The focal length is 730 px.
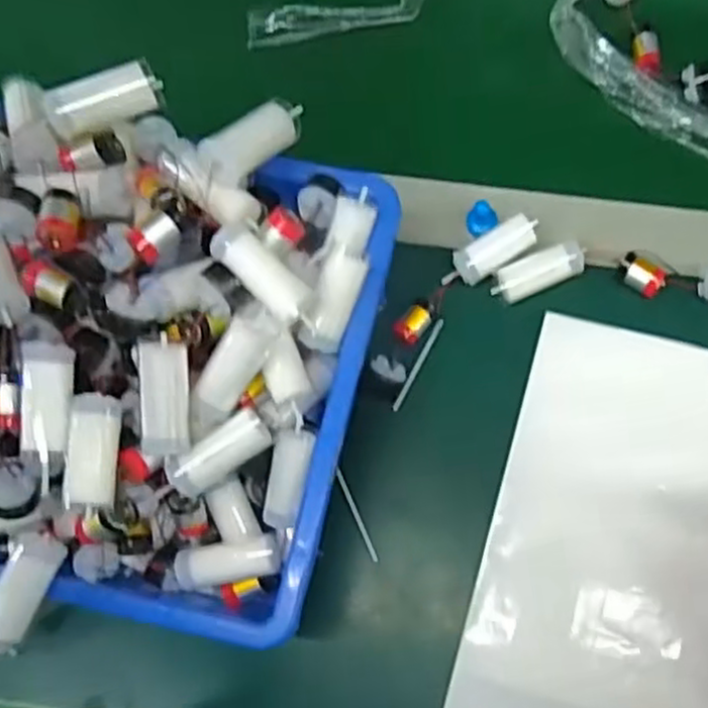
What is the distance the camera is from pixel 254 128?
1.229 ft

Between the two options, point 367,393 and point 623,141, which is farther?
point 623,141

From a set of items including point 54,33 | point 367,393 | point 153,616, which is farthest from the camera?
point 54,33

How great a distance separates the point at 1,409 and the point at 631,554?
32.0cm

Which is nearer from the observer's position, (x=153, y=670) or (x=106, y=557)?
(x=106, y=557)

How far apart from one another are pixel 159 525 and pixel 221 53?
38.0 cm

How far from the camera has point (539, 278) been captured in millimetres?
417

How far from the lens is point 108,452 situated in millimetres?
346

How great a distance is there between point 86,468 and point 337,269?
14.7 centimetres

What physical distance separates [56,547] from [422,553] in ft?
0.60

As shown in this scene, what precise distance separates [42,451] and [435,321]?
0.21 metres

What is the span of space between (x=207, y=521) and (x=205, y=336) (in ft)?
0.31

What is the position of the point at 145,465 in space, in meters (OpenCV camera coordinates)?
(-0.094, 0.054, 0.353)

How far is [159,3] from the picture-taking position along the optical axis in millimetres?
587

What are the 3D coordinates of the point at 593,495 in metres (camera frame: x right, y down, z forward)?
(0.135, 0.080, 0.388)

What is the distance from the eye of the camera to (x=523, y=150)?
0.62 m

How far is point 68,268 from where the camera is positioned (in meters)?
0.37

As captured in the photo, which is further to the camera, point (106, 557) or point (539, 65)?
point (539, 65)

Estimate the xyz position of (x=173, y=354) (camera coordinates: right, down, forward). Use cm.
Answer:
(-7.7, 0.3, 34.2)

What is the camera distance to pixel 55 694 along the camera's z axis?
16.31 inches

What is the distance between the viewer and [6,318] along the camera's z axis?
0.36 meters

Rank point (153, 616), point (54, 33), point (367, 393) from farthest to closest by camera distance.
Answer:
point (54, 33)
point (367, 393)
point (153, 616)

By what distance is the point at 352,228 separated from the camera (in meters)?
0.38
